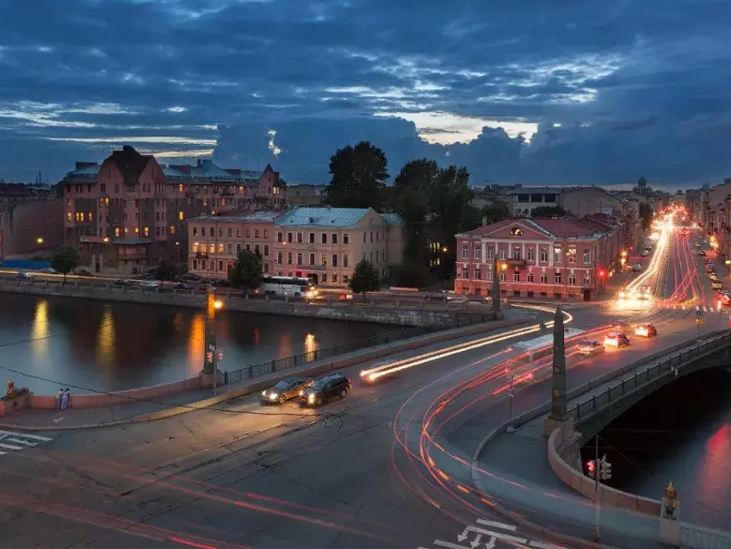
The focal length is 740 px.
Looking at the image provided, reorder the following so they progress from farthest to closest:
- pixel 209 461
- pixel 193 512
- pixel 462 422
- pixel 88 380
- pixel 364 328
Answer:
pixel 364 328
pixel 88 380
pixel 462 422
pixel 209 461
pixel 193 512

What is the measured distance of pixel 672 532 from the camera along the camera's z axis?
17.8 m

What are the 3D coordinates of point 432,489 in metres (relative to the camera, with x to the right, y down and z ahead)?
(1.97, 6.31, 21.52)

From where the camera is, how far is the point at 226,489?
21.4m

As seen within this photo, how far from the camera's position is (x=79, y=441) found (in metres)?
25.9

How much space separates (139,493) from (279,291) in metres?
57.3

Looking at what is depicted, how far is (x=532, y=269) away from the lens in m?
71.2

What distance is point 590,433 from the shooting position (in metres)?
30.3

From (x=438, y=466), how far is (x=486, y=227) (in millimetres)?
53022

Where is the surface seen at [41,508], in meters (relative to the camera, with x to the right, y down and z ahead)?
(-8.69, 6.27, 19.98)

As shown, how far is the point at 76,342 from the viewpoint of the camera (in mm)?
60901

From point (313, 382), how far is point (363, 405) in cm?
258

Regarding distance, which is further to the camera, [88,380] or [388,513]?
[88,380]

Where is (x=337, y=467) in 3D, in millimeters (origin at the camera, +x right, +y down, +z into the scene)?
(-897, 6121, 23358)

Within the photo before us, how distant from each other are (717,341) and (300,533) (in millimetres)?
36700

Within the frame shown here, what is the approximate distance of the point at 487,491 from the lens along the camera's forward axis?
2123 centimetres

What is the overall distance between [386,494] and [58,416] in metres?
14.5

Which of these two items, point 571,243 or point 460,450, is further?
point 571,243

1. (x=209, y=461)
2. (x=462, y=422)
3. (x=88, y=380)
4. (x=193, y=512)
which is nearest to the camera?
(x=193, y=512)

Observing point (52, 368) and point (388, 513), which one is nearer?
point (388, 513)

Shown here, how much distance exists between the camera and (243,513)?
19.7 m

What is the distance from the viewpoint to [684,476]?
101ft

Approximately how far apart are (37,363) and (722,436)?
4413cm
